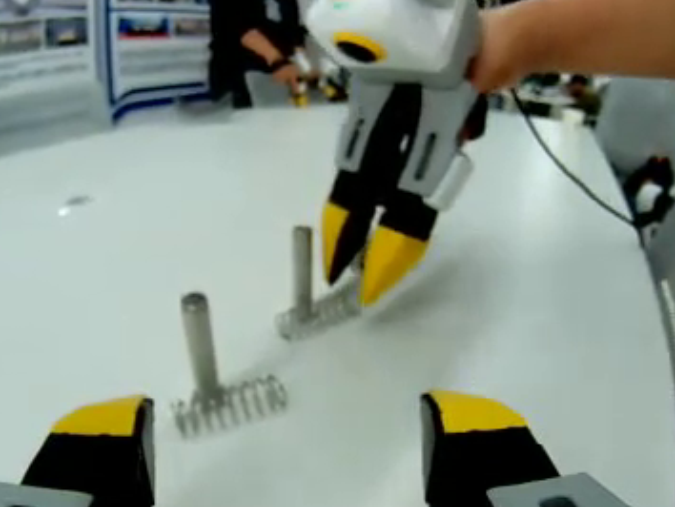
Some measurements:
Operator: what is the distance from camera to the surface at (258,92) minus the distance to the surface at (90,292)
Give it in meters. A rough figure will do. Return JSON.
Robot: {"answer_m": 1.19}
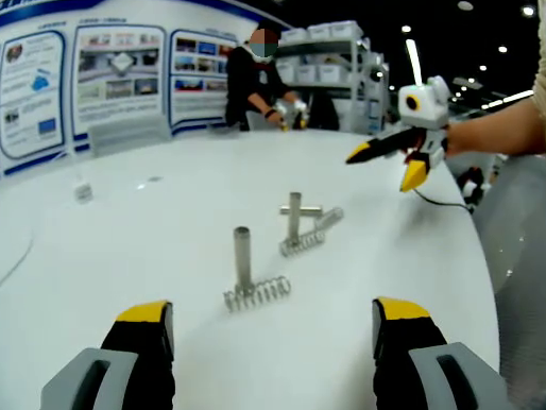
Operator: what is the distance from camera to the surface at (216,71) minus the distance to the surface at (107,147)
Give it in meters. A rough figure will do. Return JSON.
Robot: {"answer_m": 1.43}
